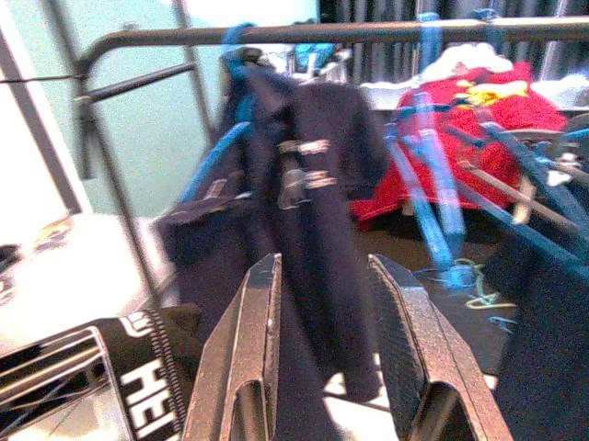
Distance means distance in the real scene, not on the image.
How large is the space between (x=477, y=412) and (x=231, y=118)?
0.389 m

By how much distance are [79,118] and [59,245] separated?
2.416 ft

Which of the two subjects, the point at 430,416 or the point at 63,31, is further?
the point at 63,31

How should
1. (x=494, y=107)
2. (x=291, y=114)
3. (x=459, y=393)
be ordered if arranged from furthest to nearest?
(x=494, y=107) → (x=291, y=114) → (x=459, y=393)

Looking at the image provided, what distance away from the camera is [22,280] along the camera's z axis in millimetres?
956

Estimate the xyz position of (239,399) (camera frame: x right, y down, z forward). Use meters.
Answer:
(-0.009, 0.033, 0.067)

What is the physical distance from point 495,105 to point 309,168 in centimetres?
113.5

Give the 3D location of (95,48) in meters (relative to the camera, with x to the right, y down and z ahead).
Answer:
(-0.233, -0.199, 0.443)

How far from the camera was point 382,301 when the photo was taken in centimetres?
9.3

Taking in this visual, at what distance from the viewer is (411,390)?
0.241 ft

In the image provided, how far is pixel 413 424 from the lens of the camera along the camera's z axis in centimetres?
7.4

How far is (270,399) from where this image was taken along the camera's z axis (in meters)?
0.070

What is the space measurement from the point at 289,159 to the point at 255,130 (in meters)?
0.051

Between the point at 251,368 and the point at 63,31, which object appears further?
the point at 63,31

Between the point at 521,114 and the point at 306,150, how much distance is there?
1104mm

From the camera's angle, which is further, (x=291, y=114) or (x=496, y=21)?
(x=291, y=114)

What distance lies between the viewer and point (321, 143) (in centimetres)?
42.9

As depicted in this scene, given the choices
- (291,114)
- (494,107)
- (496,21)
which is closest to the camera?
(496,21)

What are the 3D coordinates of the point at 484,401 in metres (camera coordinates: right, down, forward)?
(0.034, 0.032, 0.064)

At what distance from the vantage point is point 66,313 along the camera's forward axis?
84.4 centimetres

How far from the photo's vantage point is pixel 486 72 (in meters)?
1.481

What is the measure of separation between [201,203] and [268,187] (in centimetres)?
7.7

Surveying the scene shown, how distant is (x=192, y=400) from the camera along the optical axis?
0.218 feet
